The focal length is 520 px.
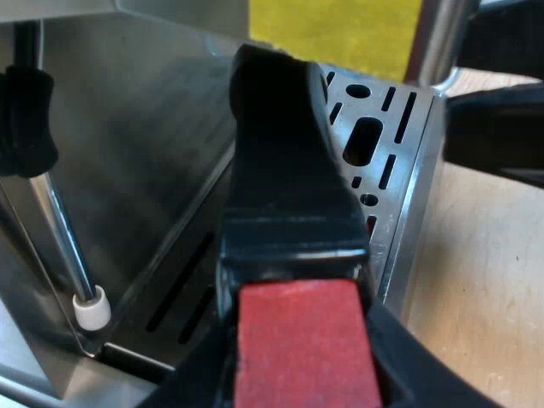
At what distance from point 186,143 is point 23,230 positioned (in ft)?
0.371

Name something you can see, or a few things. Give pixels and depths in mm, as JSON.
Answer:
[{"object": "handle", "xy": [284, 169], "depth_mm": 97}, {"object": "espresso machine", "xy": [126, 126], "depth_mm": 205}]

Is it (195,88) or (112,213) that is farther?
(195,88)

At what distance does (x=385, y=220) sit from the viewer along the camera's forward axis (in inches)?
11.55

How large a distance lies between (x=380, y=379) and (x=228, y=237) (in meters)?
0.033

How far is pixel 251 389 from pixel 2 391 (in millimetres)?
188

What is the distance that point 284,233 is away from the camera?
8.5 centimetres

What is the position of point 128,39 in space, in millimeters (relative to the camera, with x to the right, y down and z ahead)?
(-52, -59, 190)

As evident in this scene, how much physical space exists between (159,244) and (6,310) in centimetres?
9.4

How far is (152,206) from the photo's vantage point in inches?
9.60

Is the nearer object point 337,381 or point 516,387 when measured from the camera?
point 337,381

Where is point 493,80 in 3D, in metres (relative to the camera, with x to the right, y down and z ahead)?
(0.225, -0.126, 0.532)

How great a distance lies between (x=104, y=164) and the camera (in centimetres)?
19.7

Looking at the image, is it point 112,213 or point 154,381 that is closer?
point 154,381

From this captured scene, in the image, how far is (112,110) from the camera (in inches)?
7.59

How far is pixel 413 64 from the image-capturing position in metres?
0.075

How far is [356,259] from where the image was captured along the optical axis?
0.272 feet

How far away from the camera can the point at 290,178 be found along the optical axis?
95 mm
